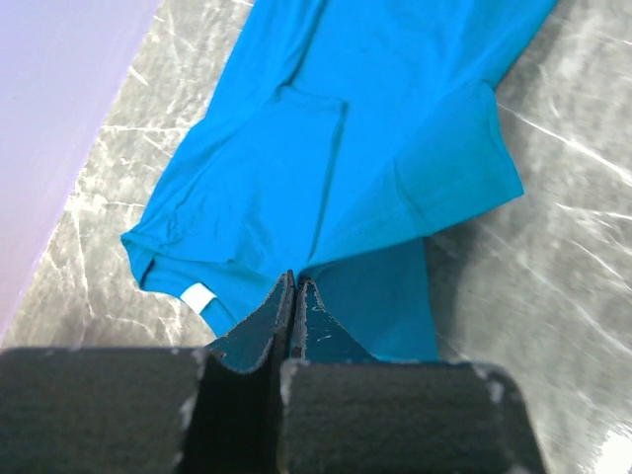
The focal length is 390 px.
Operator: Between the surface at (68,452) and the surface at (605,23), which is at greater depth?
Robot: surface at (605,23)
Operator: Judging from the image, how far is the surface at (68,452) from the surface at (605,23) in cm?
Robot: 36.5
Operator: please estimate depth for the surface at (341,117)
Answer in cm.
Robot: 34.4
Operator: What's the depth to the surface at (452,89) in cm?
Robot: 29.8
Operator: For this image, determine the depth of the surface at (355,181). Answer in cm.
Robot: 32.4
